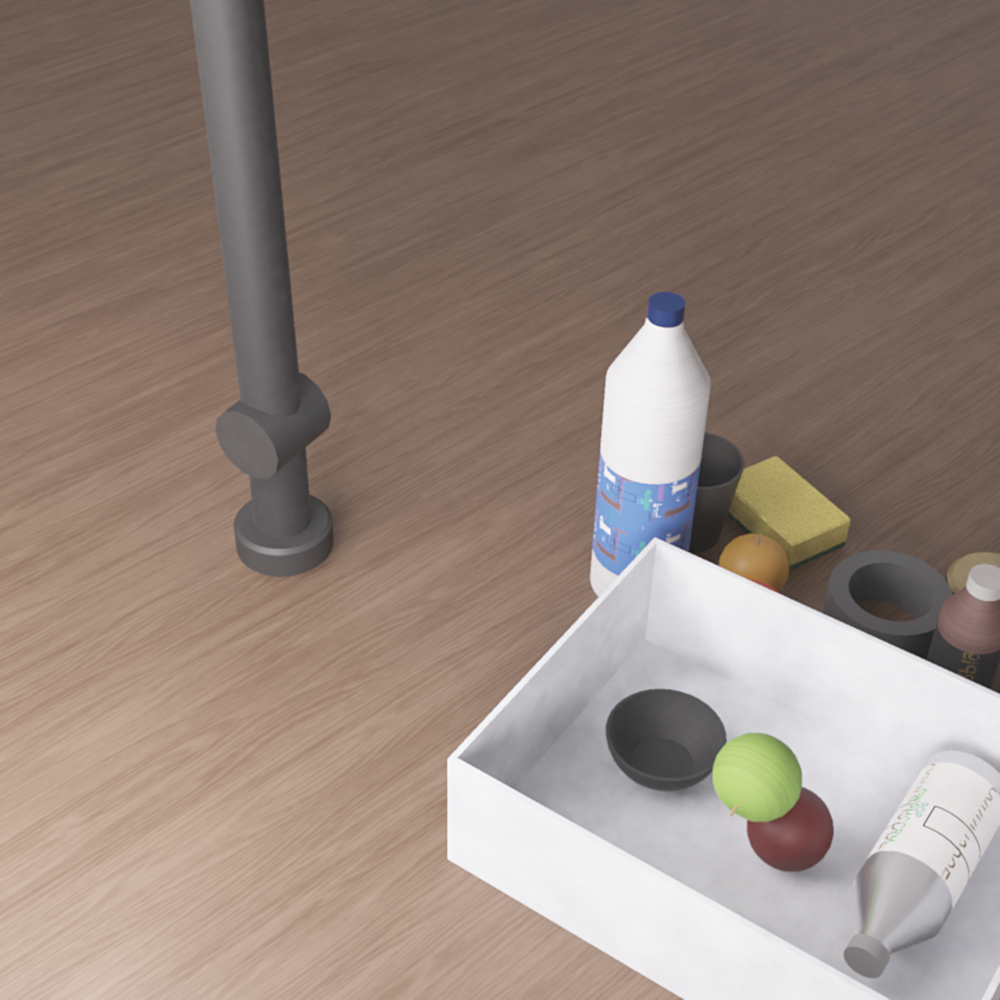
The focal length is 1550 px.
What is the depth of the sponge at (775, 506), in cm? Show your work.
Real size: about 11.2 cm
Endpoints: (741, 477), (828, 552)
Size in the image = sqrt((828 - 741)^2 + (552 - 477)^2) = 115 px
Depth = focal length * real size / size in the image = 1550 * 11.2 / 115 = 151.0 cm
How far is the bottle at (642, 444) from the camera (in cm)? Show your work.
Real size: about 8.6 cm
Endpoints: (601, 441), (701, 449)
Size in the image = sqrt((701 - 601)^2 + (449 - 441)^2) = 100 px
Depth = focal length * real size / size in the image = 1550 * 8.6 / 100 = 133.3 cm
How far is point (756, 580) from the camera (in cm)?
138.3
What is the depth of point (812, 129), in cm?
216.6
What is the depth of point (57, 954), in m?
1.145
